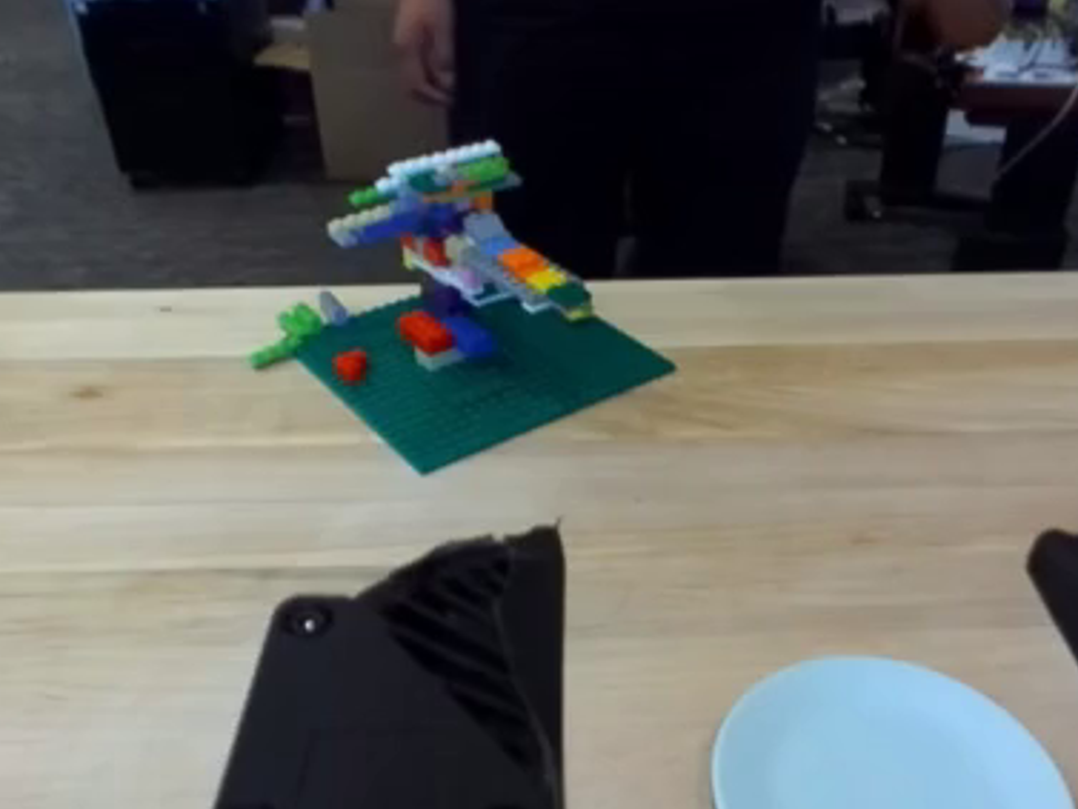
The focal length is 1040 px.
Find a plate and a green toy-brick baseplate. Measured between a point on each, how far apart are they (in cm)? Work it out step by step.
Plate: pixel (867, 753), depth ~ 35.5 cm
Green toy-brick baseplate: pixel (447, 413), depth ~ 53.8 cm
Gap in the image plane ~ 20.7 cm
Depth gap = 53.8 - 35.5 = 18.3 cm
Total distance = sqrt(gap in the image plane**2 + depth gap**2) = sqrt(20.7**2 + 18.3**2) = 27.6 cm
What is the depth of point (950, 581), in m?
0.432
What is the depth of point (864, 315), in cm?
61.8
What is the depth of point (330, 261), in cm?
280.0
